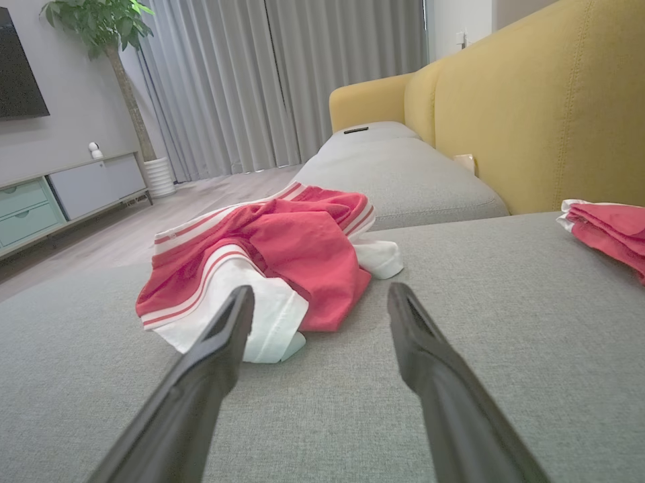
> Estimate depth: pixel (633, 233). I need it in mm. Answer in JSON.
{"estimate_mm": 268}
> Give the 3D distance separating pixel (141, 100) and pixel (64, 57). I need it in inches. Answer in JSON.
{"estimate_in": 37}
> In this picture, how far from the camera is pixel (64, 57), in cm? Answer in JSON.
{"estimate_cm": 273}
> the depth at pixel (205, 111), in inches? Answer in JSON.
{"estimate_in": 151}
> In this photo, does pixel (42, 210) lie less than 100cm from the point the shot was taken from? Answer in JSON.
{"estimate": false}
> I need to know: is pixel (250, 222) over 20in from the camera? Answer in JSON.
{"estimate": false}
